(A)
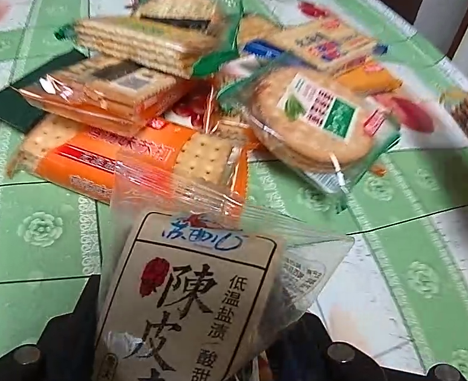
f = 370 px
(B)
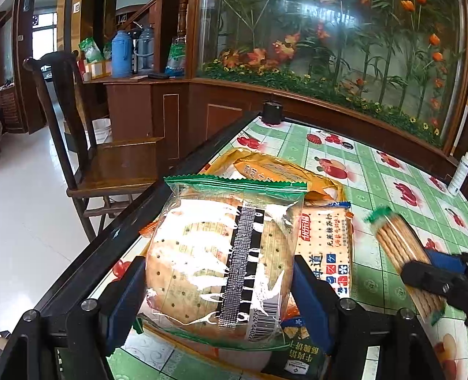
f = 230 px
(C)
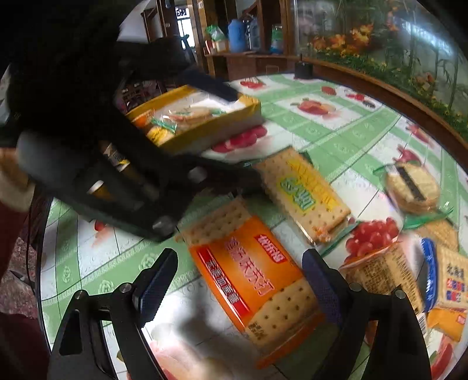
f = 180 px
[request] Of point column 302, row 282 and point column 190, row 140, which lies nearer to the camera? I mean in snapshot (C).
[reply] point column 302, row 282
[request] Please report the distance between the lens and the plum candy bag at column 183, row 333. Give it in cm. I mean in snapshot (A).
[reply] 8.6 cm
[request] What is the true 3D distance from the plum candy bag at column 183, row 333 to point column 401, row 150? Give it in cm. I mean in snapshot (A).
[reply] 23.6 cm
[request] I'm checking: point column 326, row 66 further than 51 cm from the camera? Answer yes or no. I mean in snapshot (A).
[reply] no
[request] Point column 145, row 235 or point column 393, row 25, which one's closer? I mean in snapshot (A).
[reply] point column 145, row 235
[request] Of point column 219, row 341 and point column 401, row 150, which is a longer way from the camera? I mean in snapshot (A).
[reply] point column 401, row 150
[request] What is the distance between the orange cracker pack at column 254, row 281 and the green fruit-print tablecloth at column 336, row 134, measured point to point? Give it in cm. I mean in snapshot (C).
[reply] 23.9 cm
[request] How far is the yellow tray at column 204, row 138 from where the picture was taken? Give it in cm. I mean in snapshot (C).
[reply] 20.9 cm
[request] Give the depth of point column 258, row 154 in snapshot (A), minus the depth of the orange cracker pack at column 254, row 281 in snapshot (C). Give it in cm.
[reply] 12.0 cm
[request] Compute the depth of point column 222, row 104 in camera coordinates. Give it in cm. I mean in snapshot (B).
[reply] 133.4 cm
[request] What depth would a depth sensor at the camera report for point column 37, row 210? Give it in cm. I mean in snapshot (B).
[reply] 115.4 cm
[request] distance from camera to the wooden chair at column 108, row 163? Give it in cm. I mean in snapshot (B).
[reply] 85.9 cm
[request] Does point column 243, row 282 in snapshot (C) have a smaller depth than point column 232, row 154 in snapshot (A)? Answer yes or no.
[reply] yes
